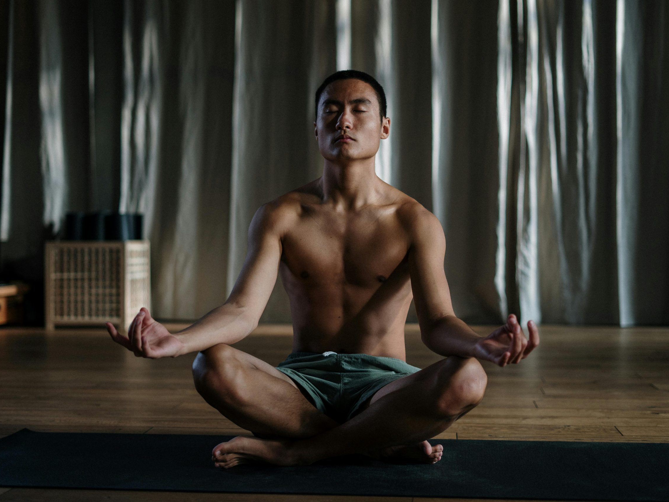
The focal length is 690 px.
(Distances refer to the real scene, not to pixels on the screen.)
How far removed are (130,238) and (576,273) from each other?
7.93 feet

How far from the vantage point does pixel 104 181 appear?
158 inches

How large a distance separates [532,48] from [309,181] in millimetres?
1401

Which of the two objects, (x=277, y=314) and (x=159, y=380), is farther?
(x=277, y=314)

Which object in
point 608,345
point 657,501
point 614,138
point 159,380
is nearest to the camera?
point 657,501

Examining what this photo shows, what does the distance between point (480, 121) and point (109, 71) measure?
83.8 inches

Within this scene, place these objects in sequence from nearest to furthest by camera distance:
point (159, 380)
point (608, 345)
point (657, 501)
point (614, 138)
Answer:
point (657, 501), point (159, 380), point (608, 345), point (614, 138)

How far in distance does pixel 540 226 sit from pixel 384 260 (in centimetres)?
249

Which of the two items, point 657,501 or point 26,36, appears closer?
point 657,501

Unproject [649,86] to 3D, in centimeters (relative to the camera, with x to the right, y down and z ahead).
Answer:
(166, -87, 366)

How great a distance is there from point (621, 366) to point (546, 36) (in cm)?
192

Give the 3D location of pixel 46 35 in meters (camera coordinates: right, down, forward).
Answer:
(-1.64, -1.22, 3.90)

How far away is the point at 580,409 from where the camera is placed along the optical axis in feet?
6.19

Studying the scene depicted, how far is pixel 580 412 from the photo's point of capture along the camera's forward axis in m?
1.85

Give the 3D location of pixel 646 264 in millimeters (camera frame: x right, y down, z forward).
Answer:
(1668, 74, 3703)

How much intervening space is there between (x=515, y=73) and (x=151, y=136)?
2047 mm

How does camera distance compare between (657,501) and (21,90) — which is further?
(21,90)

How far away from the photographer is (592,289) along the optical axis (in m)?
3.73

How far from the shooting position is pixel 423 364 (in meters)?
2.61

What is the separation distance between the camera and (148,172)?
392 centimetres

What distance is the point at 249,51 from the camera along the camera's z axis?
3.87 meters

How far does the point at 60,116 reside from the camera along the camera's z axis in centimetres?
396

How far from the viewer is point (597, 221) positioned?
12.2 ft
